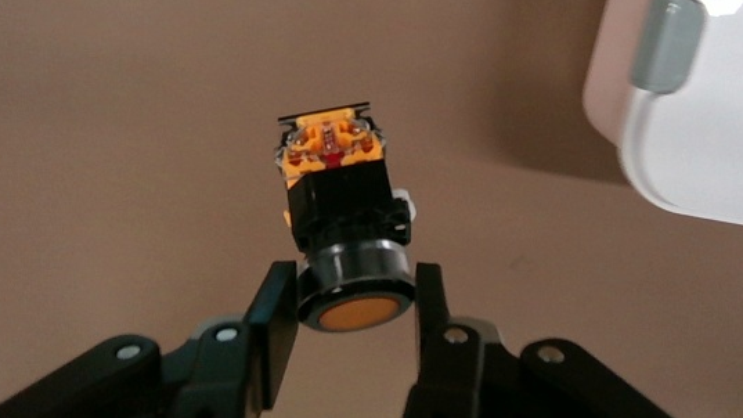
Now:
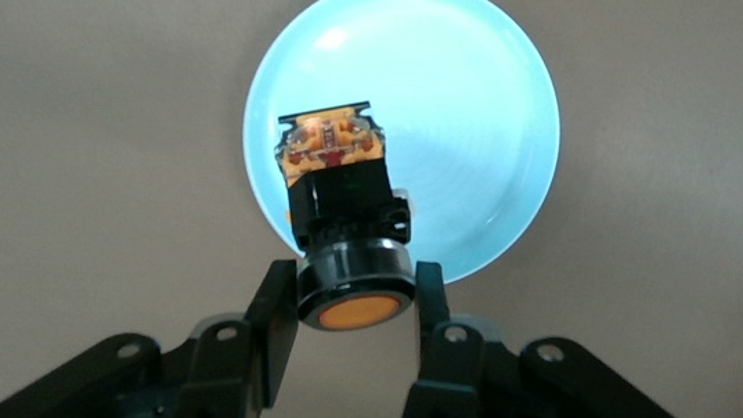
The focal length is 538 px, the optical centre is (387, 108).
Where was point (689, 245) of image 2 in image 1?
out of view
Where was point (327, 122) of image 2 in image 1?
moved
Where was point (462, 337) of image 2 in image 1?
on the gripper
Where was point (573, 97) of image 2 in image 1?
out of view
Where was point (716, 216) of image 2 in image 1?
out of view
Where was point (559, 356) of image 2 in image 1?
on the gripper
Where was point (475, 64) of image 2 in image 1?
out of view
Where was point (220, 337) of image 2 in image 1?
on the gripper
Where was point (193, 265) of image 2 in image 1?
out of view
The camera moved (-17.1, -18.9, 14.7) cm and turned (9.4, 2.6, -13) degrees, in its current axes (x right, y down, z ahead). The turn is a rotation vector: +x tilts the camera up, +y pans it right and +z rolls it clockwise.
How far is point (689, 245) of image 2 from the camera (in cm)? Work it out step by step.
In image 1: out of view, so can't triangulate
Depth ≈ 35.1 cm
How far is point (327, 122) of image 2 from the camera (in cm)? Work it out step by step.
In image 1: it moved, so can't triangulate
Depth ≈ 16.7 cm
